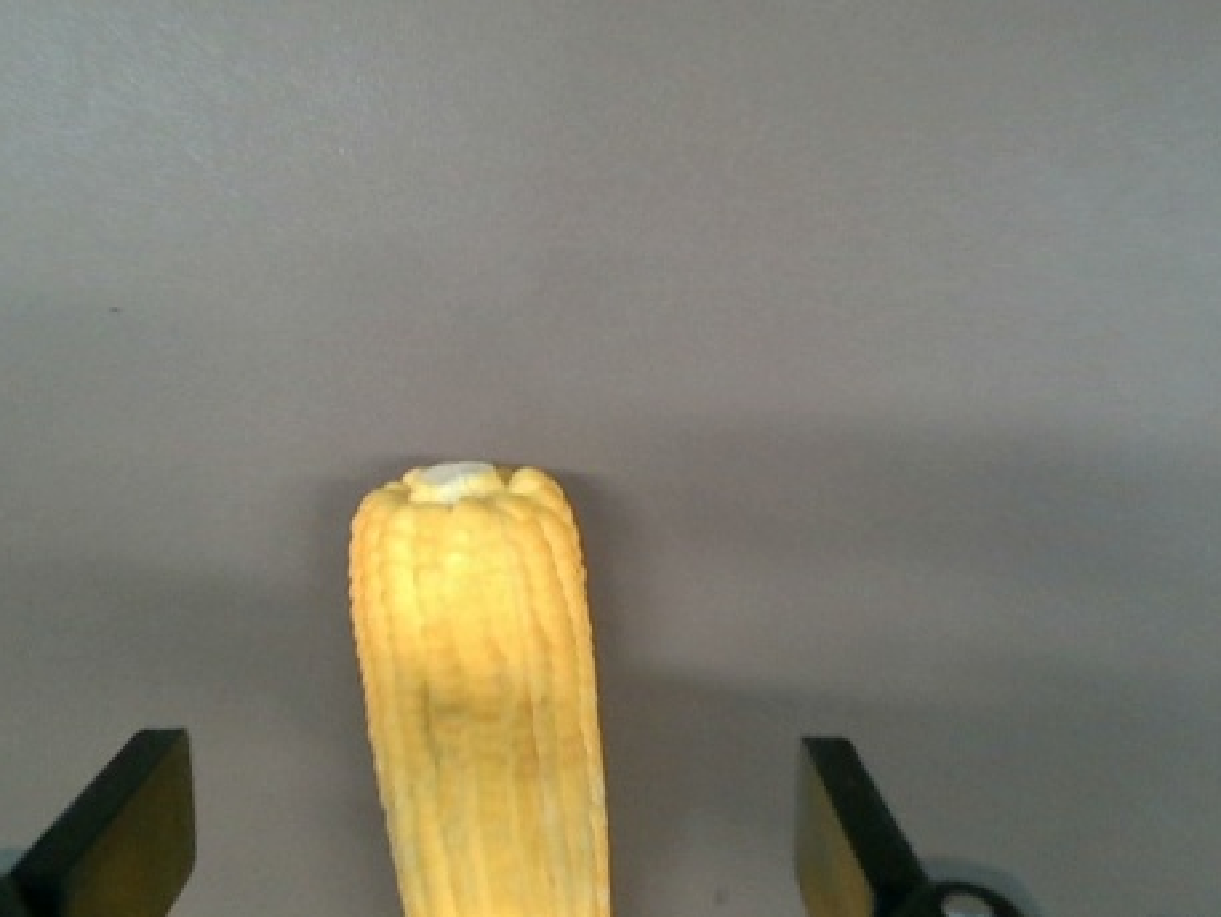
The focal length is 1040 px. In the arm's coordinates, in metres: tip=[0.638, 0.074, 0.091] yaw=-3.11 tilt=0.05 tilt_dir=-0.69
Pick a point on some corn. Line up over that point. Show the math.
Corn: at (467, 555)
Where the gripper would land: (524, 659)
Error right in the picture ~ -0.011 m
Error up in the picture ~ 0.022 m
Picture right, in the arm's axes = (cos(yaw), sin(yaw)) = (cos(-3.11), sin(-3.11)) = (-1.000, -0.032)
Picture up, in the arm's axes = (-sin(yaw), cos(yaw)) = (0.032, -1.000)
Move = error right * picture right + error up * picture up = -0.011 * (-1.000, -0.032) + 0.022 * (0.032, -1.000) = (0.012, -0.022) m
Goal = tip + move = (0.638, 0.074) + (0.012, -0.022) = (0.650, 0.052) m
Distance to move = sqrt(0.012**2 + (-0.022)**2) = 0.025 m
Lined up before moving (within 0.02 m)? 0.025 >= 0.02, so no
